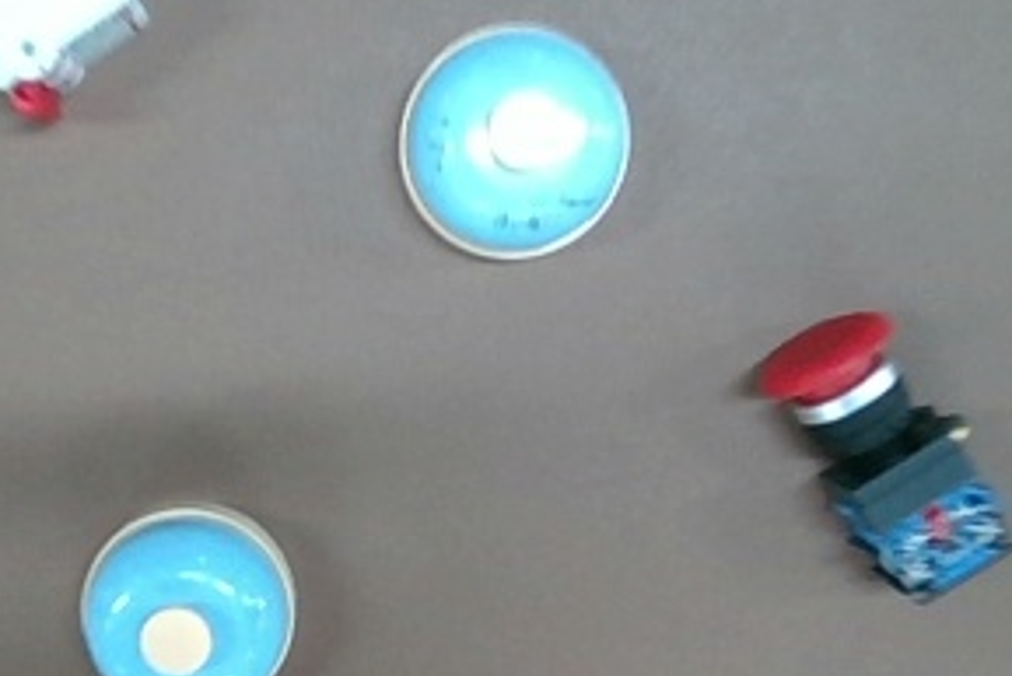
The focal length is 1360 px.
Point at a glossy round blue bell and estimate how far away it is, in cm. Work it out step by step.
Pixel: (520, 127)
Endpoints: (514, 26), (514, 257)
Size in the image = 257 - 26 = 231 px
Real size ~ 6.1 cm
Distance = focal length * real size / size in the image = 1360 * 6.1 / 231 = 35.9 cm
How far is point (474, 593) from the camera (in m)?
0.412
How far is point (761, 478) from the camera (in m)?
0.403
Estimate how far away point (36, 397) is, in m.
0.407
